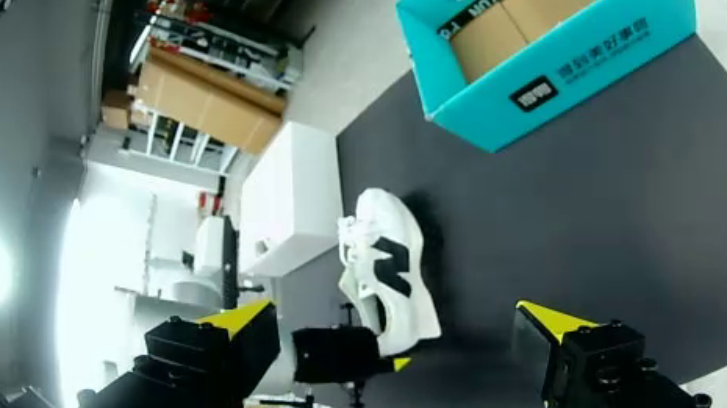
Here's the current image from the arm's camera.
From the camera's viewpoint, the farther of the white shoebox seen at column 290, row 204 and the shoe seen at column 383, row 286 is the white shoebox.
